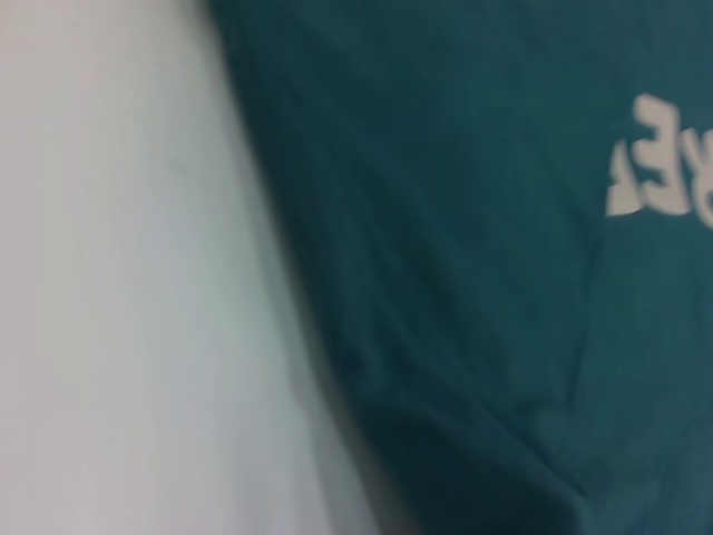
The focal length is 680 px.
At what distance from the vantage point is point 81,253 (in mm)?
166

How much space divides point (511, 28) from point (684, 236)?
12.4 cm

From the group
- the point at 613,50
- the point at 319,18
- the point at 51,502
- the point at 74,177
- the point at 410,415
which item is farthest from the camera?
the point at 613,50

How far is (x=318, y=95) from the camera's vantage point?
218mm

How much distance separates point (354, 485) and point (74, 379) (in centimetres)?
8.0

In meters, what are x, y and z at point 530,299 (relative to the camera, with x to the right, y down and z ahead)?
(0.065, 0.010, 0.244)

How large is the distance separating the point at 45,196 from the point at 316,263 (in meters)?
0.075

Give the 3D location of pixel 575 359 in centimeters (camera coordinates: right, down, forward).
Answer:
(8.2, 3.2, 24.8)

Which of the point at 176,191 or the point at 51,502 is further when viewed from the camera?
the point at 176,191

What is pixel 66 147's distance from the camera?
0.172 meters

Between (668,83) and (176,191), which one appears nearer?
(176,191)

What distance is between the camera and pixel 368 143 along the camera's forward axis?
0.224 metres

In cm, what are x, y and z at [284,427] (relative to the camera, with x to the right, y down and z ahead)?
(-1.7, 4.2, 18.2)

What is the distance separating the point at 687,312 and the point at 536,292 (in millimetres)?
95

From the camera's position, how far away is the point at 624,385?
25.9 cm

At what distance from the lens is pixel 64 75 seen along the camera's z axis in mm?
177

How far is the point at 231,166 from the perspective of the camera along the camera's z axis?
0.196 m

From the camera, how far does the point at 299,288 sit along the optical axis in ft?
0.649

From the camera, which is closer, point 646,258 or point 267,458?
point 267,458

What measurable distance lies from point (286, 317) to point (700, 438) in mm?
188

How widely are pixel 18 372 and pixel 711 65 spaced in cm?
37.9

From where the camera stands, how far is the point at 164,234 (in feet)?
0.587

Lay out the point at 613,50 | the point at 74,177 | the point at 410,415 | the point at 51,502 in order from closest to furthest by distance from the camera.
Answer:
1. the point at 51,502
2. the point at 74,177
3. the point at 410,415
4. the point at 613,50
